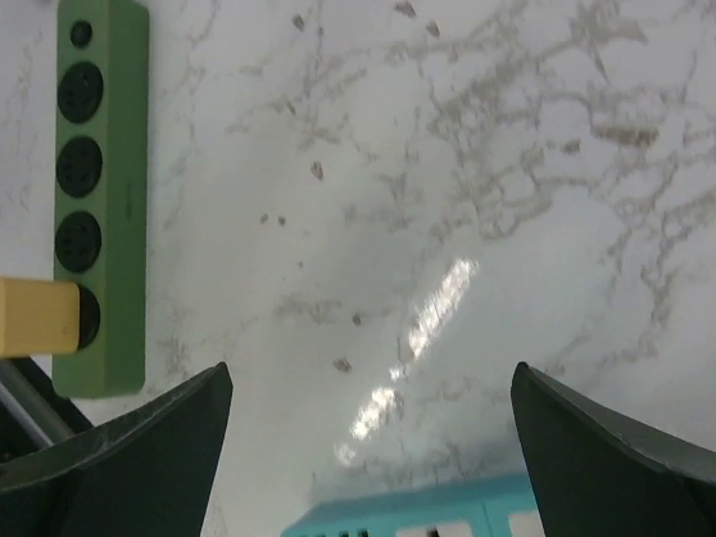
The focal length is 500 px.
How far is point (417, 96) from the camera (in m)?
0.249
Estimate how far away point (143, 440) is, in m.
0.094
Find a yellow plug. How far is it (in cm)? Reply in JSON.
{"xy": [23, 317], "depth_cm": 26.1}
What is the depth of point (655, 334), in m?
0.207
